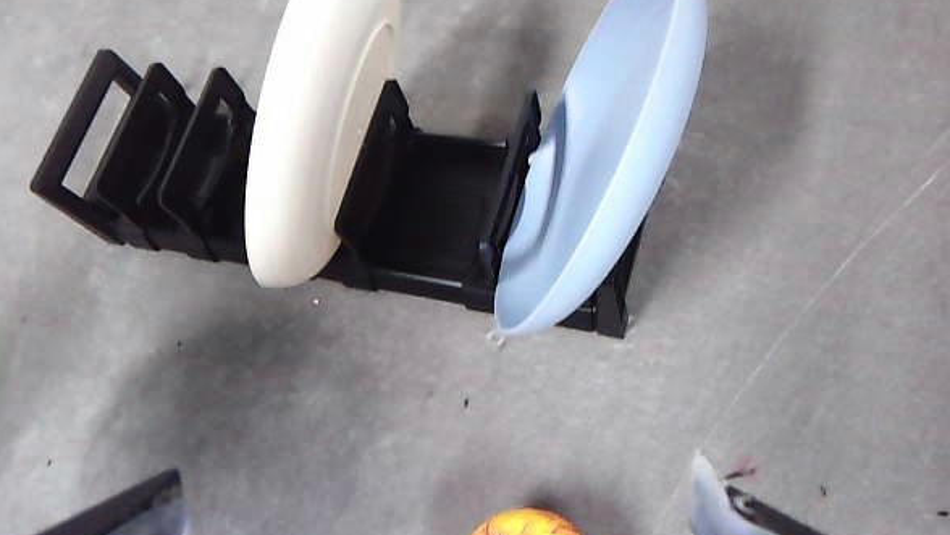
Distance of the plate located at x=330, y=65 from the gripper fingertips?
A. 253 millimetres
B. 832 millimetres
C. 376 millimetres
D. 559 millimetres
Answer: A
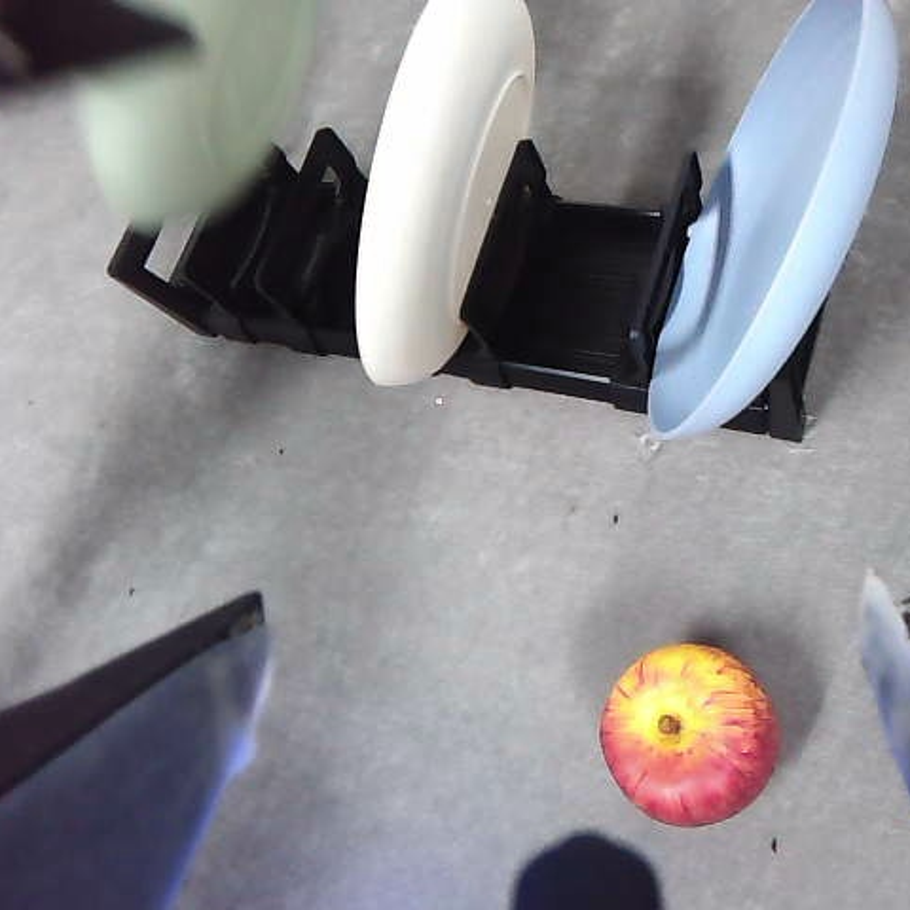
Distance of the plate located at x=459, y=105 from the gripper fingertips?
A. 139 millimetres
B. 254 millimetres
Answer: B
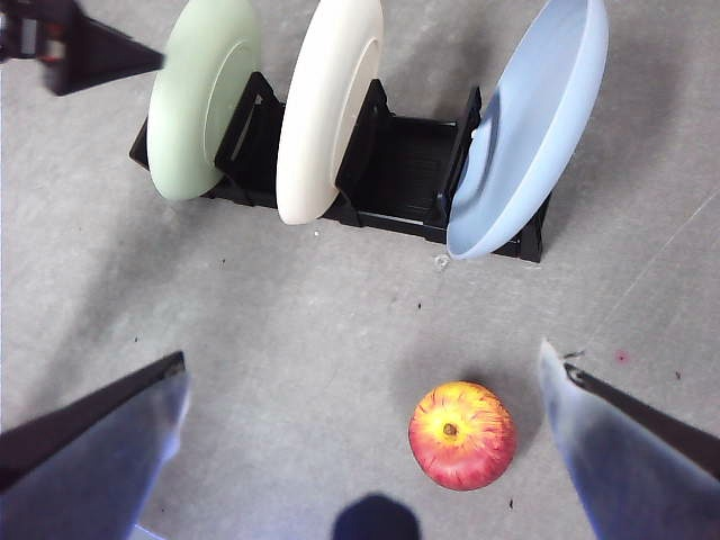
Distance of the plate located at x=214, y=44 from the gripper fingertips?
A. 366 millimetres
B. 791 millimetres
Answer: A
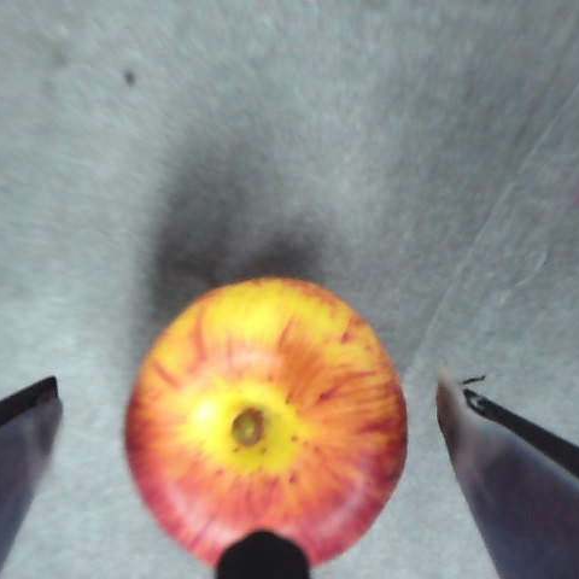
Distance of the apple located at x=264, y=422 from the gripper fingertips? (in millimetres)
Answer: 13 millimetres
